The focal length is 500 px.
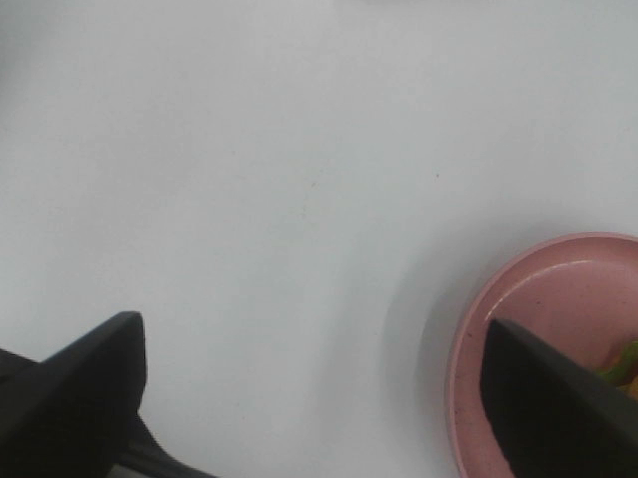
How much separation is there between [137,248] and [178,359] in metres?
0.073

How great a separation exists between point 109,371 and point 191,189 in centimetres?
23.5

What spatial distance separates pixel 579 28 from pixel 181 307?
1.118ft

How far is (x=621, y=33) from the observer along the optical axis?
0.365m

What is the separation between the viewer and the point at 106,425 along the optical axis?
98 millimetres

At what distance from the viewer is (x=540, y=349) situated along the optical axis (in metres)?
0.105

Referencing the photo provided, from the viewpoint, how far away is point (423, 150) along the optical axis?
13.24 inches

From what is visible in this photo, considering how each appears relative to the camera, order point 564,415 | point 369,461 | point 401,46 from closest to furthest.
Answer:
1. point 564,415
2. point 369,461
3. point 401,46

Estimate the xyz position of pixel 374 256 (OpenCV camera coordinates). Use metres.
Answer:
(0.035, 0.011, 0.320)

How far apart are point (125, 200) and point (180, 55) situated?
4.17 inches

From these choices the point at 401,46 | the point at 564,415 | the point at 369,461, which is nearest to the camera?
the point at 564,415

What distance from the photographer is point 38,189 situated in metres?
0.319

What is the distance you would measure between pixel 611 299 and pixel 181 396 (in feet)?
0.875

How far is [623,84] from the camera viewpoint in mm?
357

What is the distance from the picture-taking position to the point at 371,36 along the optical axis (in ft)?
1.152

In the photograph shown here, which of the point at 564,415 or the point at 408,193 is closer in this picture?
the point at 564,415

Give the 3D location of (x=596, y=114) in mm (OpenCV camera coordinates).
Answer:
(195, -88, 351)

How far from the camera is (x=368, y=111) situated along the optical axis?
13.34 inches

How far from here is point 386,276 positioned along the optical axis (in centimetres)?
31.8

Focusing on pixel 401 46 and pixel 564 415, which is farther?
pixel 401 46

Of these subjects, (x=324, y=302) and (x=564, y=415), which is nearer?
(x=564, y=415)

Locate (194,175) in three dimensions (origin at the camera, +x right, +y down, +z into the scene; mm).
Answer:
(-80, -41, 323)

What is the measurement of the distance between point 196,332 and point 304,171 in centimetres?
12.2
